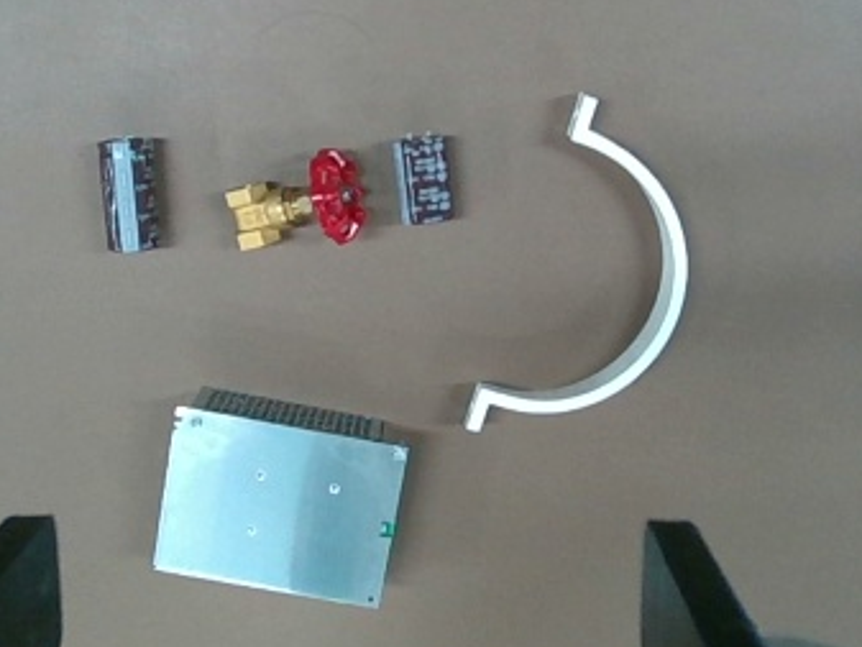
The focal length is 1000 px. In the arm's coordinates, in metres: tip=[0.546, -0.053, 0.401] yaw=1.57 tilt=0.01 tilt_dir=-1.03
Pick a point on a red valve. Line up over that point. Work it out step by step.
Red valve: pixel (333, 170)
Where the gripper would land: (399, 244)
Offset right in the image ≈ -0.033 m
Offset up in the image ≈ 0.045 m
Image right, in the arm's axes = (cos(yaw), sin(yaw)) = (cos(1.57), sin(1.57)) = (0.001, 1.000)
Image up, in the arm's axes = (-sin(yaw), cos(yaw)) = (-1.000, 0.001)
Move = offset right × image right + offset up × image up = -0.033 × (0.001, 1.000) + 0.045 × (-1.000, 0.001) = (-0.045, -0.033) m
Goal = tip + move = (0.546, -0.053) + (-0.045, -0.033) = (0.501, -0.086) m
Distance to move = √((-0.045)² + (-0.033)²) = 0.056 m
Lined up already (within 0.02 m)? 0.056 ≥ 0.02, so no
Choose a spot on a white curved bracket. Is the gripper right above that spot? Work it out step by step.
White curved bracket: pixel (599, 387)
Where the gripper would land: (399, 244)
Offset right in the image ≈ 0.110 m
Offset up in the image ≈ -0.080 m
Image right, in the arm's axes = (cos(yaw), sin(yaw)) = (cos(1.57), sin(1.57)) = (0.001, 1.000)
Image up, in the arm's axes = (-sin(yaw), cos(yaw)) = (-1.000, 0.001)
Move = offset right × image right + offset up × image up = 0.110 × (0.001, 1.000) + (-0.080) × (-1.000, 0.001) = (0.080, 0.110) m
Goal = tip + move = (0.546, -0.053) + (0.080, 0.110) = (0.626, 0.057) m
Distance to move = √(0.080² + 0.110²) = 0.136 m
Lined up (within 0.02 m)? 0.136 ≥ 0.02, so no
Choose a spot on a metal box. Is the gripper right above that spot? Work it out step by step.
Metal box: pixel (282, 489)
Where the gripper would land: (399, 244)
Offset right in the image ≈ -0.066 m
Offset up in the image ≈ -0.131 m
Image right, in the arm's axes = (cos(yaw), sin(yaw)) = (cos(1.57), sin(1.57)) = (0.001, 1.000)
Image up, in the arm's axes = (-sin(yaw), cos(yaw)) = (-1.000, 0.001)
Move = offset right × image right + offset up × image up = -0.066 × (0.001, 1.000) + (-0.131) × (-1.000, 0.001) = (0.131, -0.066) m
Goal = tip + move = (0.546, -0.053) + (0.131, -0.066) = (0.677, -0.119) m
Distance to move = √(0.131² + (-0.066)²) = 0.147 m
Lined up (within 0.02 m)? 0.147 ≥ 0.02, so no
